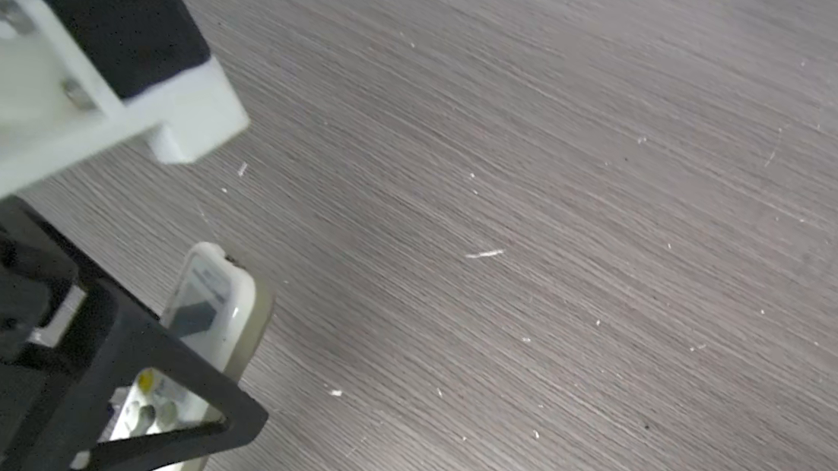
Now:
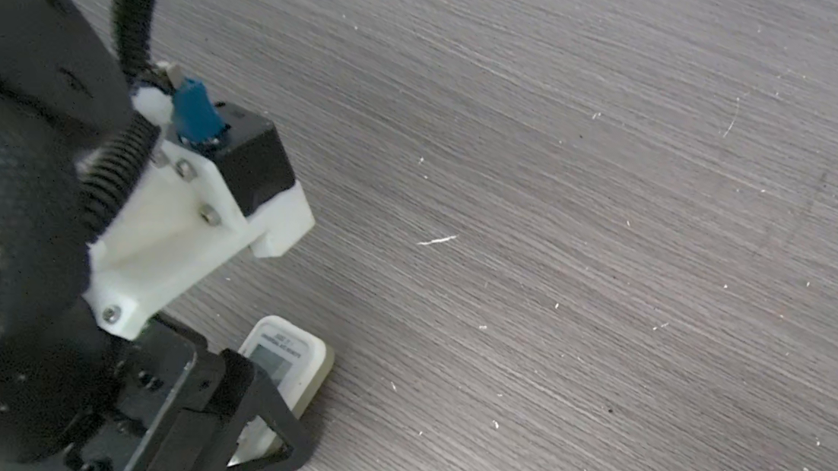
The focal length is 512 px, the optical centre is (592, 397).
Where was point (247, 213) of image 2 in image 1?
moved
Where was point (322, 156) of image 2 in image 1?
[375, 167]
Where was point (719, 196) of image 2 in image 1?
[759, 223]
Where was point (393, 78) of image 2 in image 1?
[447, 95]
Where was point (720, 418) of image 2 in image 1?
[753, 440]
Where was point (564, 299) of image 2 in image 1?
[605, 317]
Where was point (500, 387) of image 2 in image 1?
[542, 399]
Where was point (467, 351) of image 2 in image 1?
[511, 362]
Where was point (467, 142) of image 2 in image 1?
[516, 160]
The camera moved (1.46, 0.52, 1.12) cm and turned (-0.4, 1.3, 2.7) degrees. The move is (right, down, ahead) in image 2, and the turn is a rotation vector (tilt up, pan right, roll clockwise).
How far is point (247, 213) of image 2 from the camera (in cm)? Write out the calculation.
Same point in image 1: it moved, so can't triangulate
Depth ≈ 20.4 cm
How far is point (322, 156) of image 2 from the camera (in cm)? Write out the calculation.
Same point in image 1: (375, 167)
Lens distortion: small, but non-square pixels can throw off triangulation
Depth ≈ 32.7 cm
